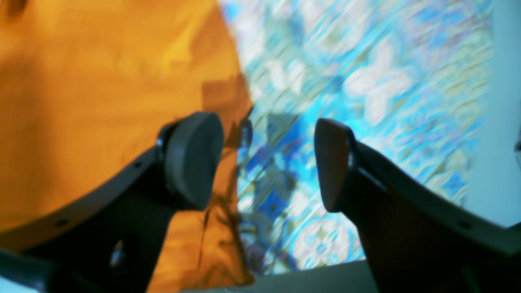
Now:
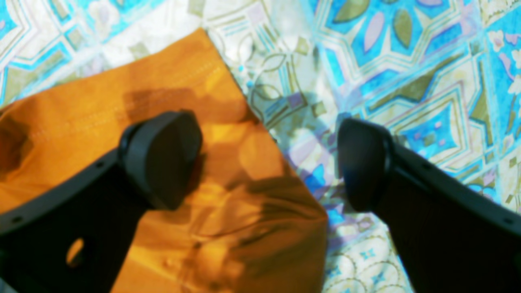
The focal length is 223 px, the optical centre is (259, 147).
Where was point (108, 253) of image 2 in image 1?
on the gripper
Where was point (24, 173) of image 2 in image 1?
[23, 18]
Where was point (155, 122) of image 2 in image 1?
on the gripper
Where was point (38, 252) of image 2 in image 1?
on the gripper
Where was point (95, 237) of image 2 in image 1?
on the gripper
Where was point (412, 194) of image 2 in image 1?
on the gripper
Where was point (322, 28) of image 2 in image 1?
out of view
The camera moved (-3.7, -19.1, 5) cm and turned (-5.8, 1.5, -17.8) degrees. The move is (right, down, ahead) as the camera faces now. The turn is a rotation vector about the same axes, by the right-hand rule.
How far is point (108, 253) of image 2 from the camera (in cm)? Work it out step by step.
Match in image 1: it moves with the camera, so can't triangulate
Estimated depth ≈ 6.5 cm
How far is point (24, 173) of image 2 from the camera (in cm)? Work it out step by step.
Match in image 1: (23, 18)
Lens distortion: too large to triangulate
Estimated depth ≈ 11.0 cm
